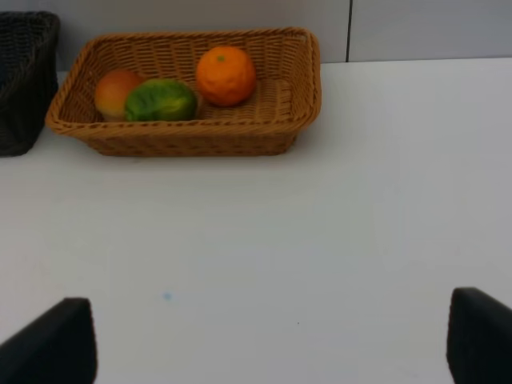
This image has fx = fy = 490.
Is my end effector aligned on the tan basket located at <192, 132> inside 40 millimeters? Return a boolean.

false

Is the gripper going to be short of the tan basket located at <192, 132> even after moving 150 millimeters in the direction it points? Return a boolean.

true

